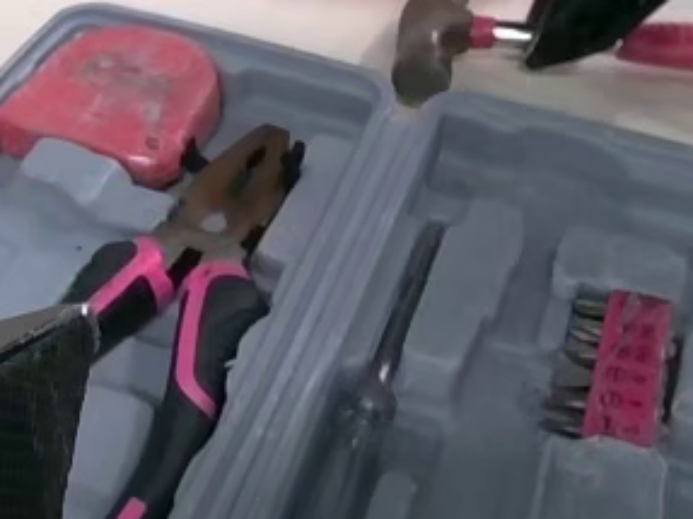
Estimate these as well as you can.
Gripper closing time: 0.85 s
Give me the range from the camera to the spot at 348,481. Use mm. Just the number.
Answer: 217
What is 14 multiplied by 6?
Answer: 84
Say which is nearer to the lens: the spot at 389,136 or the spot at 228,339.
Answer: spot at 228,339
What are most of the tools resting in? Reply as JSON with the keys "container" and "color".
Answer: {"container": "molded plastic tool case", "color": "gray"}
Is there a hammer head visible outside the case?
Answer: Yes, a hammer head is visible just beyond the edge of the case.
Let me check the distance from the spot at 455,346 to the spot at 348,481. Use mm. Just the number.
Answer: 45
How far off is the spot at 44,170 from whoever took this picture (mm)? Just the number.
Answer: 274
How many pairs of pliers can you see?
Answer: One pair
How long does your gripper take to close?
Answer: My gripper takes 0.85 s to close.
